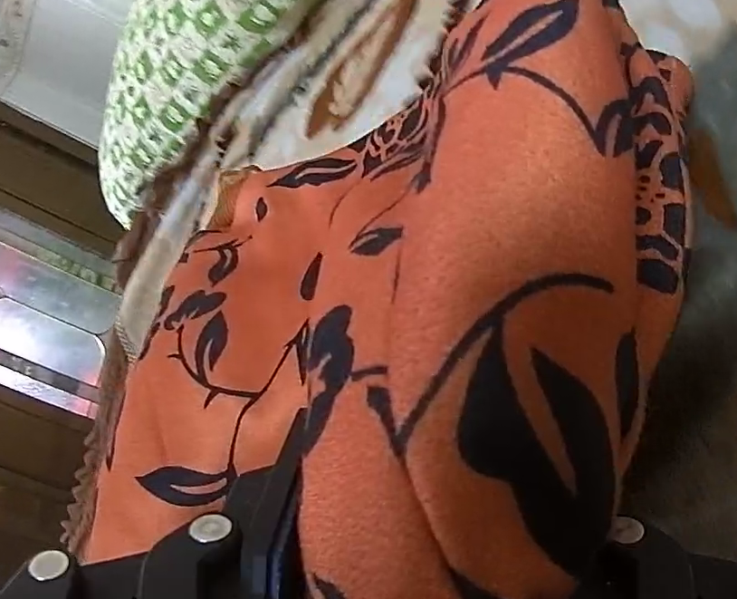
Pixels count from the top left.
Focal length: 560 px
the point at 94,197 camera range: 115.8 cm
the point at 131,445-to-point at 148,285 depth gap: 46.0 cm
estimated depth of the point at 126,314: 66.8 cm
